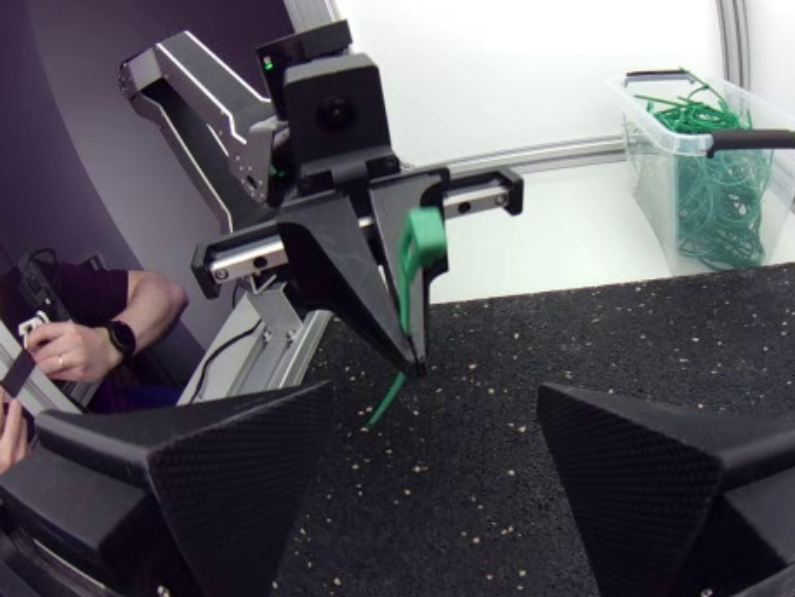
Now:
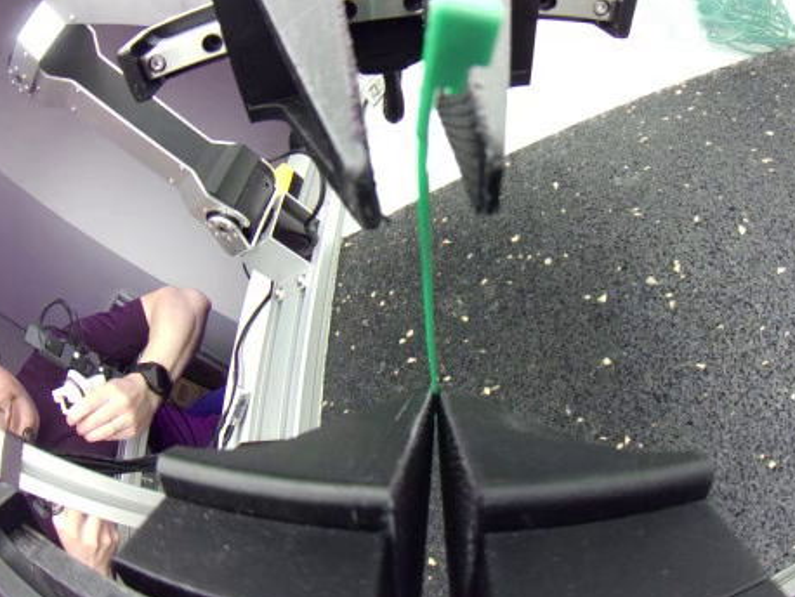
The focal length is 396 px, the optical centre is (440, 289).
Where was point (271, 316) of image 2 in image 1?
[253, 351]
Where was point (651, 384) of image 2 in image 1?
[539, 496]
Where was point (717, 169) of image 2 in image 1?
[642, 358]
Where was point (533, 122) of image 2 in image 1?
[518, 277]
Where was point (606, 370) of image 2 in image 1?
[509, 478]
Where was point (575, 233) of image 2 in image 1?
[518, 376]
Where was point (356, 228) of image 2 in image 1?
hidden
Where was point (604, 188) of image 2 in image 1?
[551, 349]
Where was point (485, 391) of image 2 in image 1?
[415, 468]
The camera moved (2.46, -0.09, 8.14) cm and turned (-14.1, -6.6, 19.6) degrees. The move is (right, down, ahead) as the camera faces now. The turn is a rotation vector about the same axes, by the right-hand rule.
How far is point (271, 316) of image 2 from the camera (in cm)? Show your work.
Same point in image 1: (253, 351)
Lens distortion: too large to triangulate
Estimated depth ≈ 39.4 cm
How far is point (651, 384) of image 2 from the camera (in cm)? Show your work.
Same point in image 1: (539, 496)
Lens distortion: too large to triangulate
Estimated depth ≈ 18.4 cm
